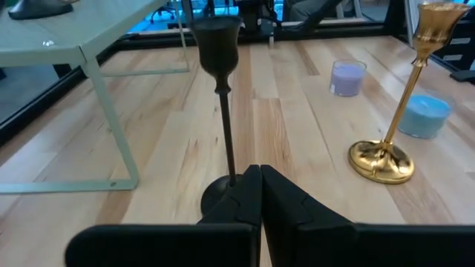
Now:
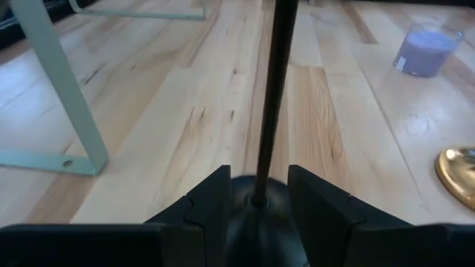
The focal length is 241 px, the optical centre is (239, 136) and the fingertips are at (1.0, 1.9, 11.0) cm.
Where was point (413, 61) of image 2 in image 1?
[339, 87]
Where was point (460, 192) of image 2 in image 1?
[361, 170]
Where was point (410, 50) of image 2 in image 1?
[336, 80]
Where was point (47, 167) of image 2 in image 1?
[102, 188]
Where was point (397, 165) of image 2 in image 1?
[324, 158]
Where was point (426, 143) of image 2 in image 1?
[344, 141]
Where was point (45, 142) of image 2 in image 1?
[94, 173]
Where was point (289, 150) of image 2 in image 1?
[255, 159]
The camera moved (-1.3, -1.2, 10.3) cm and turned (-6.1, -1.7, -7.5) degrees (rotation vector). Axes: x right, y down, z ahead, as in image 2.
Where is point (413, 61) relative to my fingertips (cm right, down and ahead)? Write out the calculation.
Match in image 1: (339, 87)
Lens distortion: small
With the camera's turn undone = (339, 87) rotated by (6.1, 1.7, 7.5) degrees = (358, 73)
Shift in x = 358 - 413 = -55 px
Pixels from centre = 358 - 239 = 119 px
Depth = (focal length * move right - pixels from centre * move ahead) / shift = (241 * (-1.3) - 119 * 10.3) / (-55) = (-313.3 - 1225.7) / (-55) = -1539 / (-55) = 28.0 cm
Right of the camera ≈ 20.5 cm
Down from the camera ≈ -8.7 cm
Offset = (right, down, depth) - fingertips = (20.5, -8.7, 28.0) - (1.0, 1.9, 11.0) = (19.5, -10.6, 17.0) cm
Between the fingers? no
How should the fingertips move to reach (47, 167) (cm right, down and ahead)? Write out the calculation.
Match in image 1: (102, 188)
Lens distortion: small
With the camera's turn undone = (102, 188) rotated by (6.1, 1.7, 7.5) degrees = (109, 144)
Shift in x = 109 - 47 = 62 px
Pixels from centre = 109 - 239 = -130 px
Depth = (focal length * move right - pixels from centre * move ahead) / shift = (241 * (-1.3) - (-130) * 10.3) / 62 = (-313.3 - (-1339)) / 62 = 1025.7 / 62 = 16.5 cm
Right of the camera ≈ -13.3 cm
Down from the camera ≈ 2.2 cm
Offset = (right, down, depth) - fingertips = (-13.3, 2.2, 16.5) - (1.0, 1.9, 11.0) = (-14.3, 0.3, 5.5) cm
Between the fingers? no
